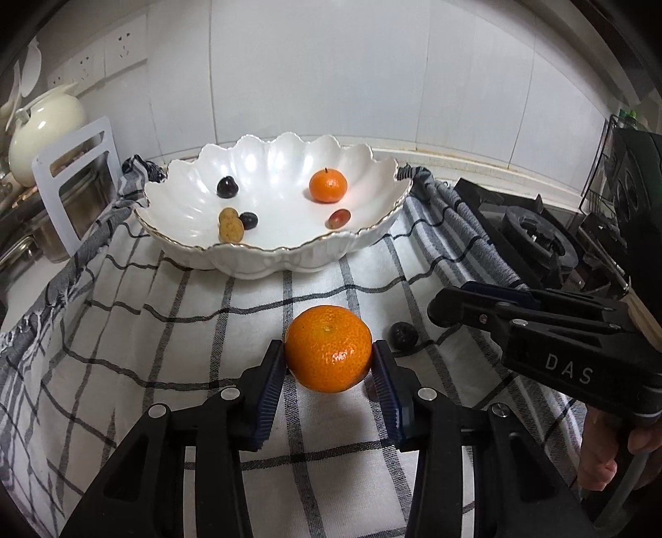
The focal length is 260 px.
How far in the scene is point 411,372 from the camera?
0.300ft

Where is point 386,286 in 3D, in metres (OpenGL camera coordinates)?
(0.051, -0.005, -0.218)

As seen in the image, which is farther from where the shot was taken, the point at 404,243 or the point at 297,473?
the point at 404,243

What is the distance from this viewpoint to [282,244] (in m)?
0.25

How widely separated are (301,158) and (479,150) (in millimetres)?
360

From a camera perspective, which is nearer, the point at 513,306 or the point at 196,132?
the point at 513,306

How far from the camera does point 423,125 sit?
361 millimetres

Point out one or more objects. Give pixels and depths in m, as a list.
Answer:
- white scalloped bowl (290,257): 0.164 m
- red grape (340,217): 0.261 m
- mandarin (328,349): 0.107 m

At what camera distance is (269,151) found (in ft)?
1.10

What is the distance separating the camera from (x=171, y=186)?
0.24 metres

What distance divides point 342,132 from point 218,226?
254 mm

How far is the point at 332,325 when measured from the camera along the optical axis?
0.12m

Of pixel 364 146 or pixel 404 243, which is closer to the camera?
pixel 404 243

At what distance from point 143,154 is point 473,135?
2.003 feet

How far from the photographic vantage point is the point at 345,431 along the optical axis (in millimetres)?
137

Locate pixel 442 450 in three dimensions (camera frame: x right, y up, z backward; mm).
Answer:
(30, -45, -51)

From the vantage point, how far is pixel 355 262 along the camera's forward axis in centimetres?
24.0

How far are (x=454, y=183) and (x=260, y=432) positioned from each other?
0.48 m
